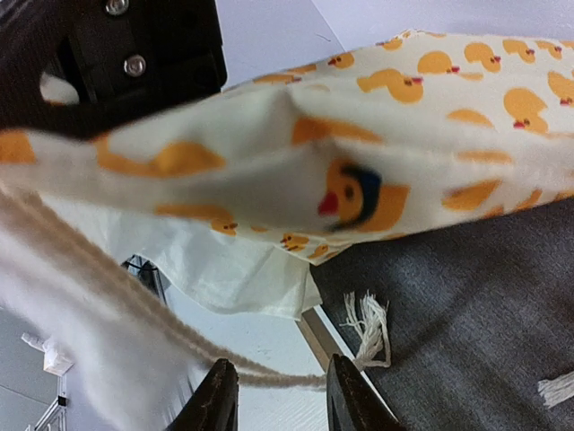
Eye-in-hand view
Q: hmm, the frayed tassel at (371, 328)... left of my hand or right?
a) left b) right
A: b
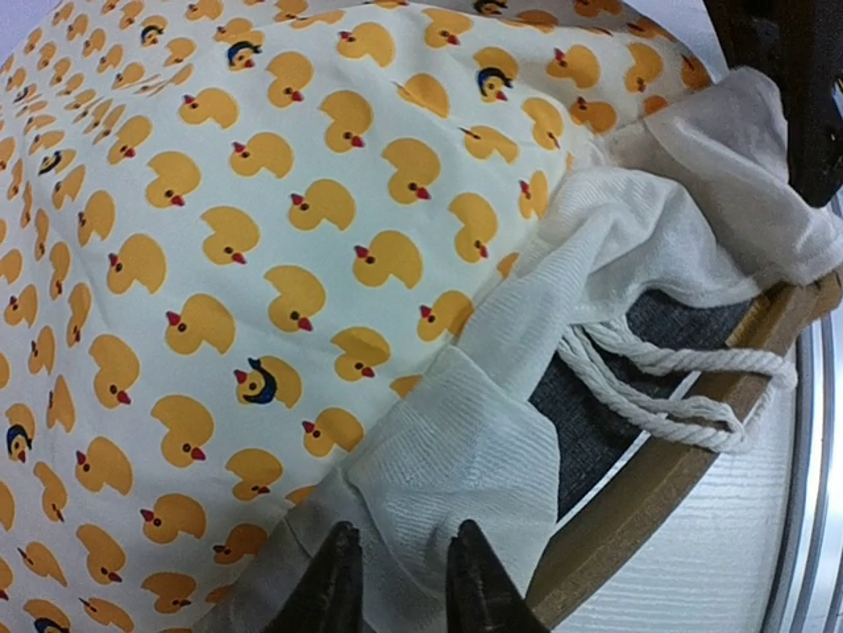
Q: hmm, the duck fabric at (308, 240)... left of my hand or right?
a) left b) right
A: a
